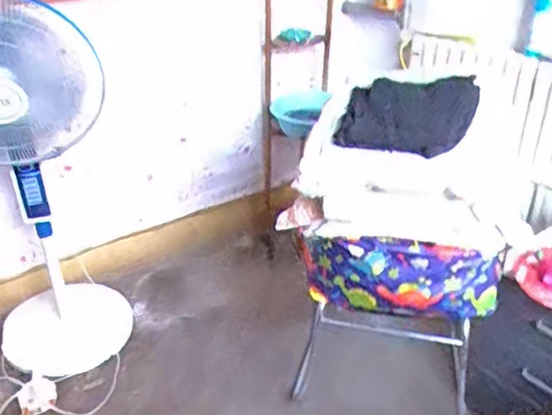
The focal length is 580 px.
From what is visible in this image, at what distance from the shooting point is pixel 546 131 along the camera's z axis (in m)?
2.06

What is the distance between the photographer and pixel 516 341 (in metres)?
1.57

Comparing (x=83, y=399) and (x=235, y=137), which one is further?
(x=235, y=137)

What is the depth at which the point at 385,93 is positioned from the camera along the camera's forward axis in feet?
4.98

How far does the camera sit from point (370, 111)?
1487 millimetres

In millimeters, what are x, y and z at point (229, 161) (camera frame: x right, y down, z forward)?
(-227, -227, 2855)

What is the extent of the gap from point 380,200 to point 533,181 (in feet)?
3.15

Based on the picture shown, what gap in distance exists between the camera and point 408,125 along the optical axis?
139.8cm

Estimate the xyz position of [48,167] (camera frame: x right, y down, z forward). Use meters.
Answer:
(-0.735, -0.130, 1.884)

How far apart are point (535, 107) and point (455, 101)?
0.82m

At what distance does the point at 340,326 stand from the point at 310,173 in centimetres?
55.6

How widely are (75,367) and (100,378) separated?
170 millimetres

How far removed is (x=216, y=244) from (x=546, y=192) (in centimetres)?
138.3

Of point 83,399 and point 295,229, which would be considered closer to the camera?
point 295,229

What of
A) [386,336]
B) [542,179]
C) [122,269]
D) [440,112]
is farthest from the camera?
[122,269]

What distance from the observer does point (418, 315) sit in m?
1.51

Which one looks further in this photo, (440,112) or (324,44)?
(324,44)

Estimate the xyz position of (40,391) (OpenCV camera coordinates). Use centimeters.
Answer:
(-76.2, 59.5, 188.9)

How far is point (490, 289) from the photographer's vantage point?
4.818 ft

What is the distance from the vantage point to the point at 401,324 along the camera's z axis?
158.8 centimetres

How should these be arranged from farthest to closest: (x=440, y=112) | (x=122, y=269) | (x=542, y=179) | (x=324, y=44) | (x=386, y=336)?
(x=324, y=44) → (x=122, y=269) → (x=542, y=179) → (x=386, y=336) → (x=440, y=112)

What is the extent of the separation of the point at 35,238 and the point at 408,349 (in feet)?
4.24

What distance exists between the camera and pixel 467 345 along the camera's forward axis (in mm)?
1649
